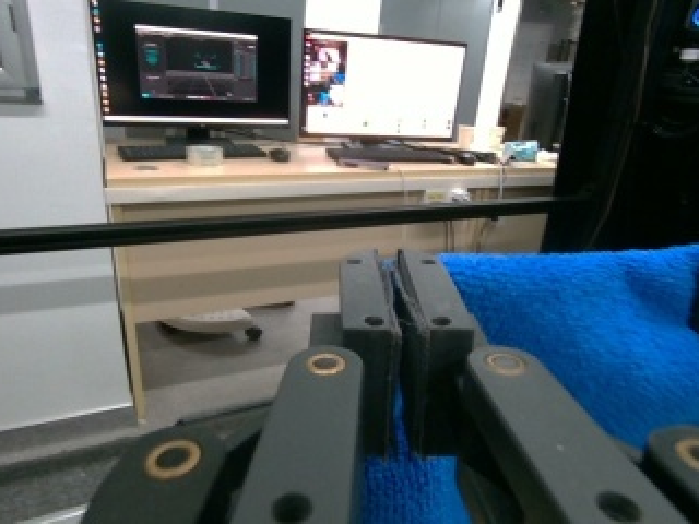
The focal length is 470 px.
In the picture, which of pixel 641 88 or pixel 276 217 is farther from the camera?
pixel 641 88

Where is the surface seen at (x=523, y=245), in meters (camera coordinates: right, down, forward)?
(0.639, -0.060, 1.759)

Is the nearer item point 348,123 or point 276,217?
point 276,217

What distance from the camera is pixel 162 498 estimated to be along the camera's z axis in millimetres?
49

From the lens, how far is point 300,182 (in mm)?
1304

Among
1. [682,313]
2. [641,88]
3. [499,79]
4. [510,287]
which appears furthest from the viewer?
[499,79]

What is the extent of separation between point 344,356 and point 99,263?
1.235 metres

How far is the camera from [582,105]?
1.333m

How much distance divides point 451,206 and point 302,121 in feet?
2.251

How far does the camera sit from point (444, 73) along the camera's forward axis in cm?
171.9

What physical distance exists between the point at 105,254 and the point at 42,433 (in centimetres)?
52.0

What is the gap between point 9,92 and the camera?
93.0 centimetres

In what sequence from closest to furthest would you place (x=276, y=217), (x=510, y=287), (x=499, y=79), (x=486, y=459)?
(x=486, y=459)
(x=510, y=287)
(x=276, y=217)
(x=499, y=79)

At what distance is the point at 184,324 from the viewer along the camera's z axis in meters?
1.700

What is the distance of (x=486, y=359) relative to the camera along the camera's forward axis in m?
0.072

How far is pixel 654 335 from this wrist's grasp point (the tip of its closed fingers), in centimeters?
10.0

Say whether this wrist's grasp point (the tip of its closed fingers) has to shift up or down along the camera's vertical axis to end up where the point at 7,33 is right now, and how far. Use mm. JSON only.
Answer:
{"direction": "up", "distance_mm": 452}

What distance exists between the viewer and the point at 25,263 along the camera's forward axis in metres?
1.062

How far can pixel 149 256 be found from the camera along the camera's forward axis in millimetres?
1227

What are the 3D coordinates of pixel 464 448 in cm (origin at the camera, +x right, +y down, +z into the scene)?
(1.8, 2.9, 7.4)

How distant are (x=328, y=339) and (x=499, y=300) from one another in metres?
0.062

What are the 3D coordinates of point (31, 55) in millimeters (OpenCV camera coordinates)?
(-640, -416, 926)

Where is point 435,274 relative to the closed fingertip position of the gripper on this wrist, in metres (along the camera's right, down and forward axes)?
(0.010, -0.004, -0.017)

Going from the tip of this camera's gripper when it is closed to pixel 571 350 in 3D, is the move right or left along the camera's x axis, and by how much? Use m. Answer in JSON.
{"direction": "right", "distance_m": 0.060}

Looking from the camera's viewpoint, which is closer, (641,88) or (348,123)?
(641,88)

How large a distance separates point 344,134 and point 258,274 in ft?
2.048

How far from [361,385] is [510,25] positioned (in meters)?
5.618
